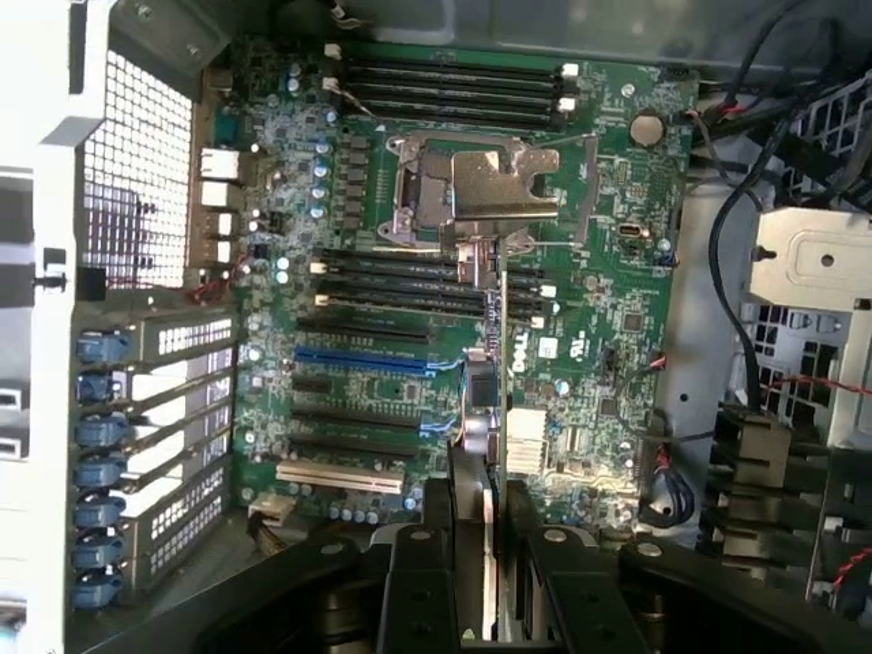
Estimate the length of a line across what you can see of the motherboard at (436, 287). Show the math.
Physical size ≈ 28.5 cm
Endpoints: (237, 272), (666, 306)
Size in pixels = √((666 − 237)² + (306 − 272)²) = 430 px
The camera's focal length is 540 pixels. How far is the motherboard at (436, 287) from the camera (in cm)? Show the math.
Depth = focal length × physical size / size in pixels = 540 × 28.5 / 430 = 35.8 cm
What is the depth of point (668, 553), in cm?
9.9
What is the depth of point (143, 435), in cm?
27.1
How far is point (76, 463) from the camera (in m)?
0.249
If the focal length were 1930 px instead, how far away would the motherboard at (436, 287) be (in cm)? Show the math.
Depth = focal length × physical size / size in pixels = 1930 × 28.5 / 430 = 127.9 cm
